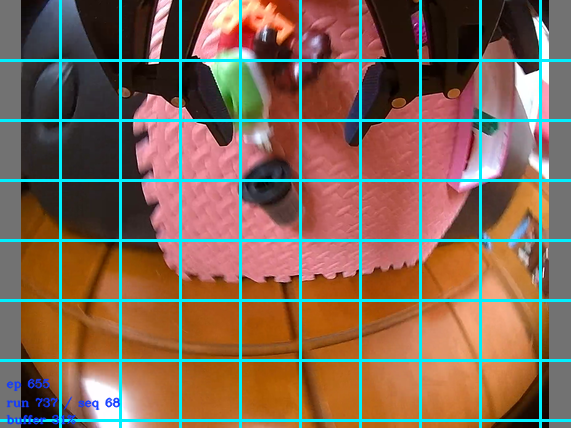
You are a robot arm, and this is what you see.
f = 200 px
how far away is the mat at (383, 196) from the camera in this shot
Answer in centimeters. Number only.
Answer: 28
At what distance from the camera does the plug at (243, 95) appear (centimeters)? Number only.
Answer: 13
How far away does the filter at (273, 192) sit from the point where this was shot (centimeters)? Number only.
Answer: 19
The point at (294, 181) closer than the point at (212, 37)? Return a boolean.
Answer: False
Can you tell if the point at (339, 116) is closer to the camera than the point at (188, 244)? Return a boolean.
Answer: True
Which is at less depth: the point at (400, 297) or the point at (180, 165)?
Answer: point at (180, 165)
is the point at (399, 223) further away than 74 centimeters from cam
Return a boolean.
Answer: False
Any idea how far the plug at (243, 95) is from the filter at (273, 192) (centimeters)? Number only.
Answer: 9
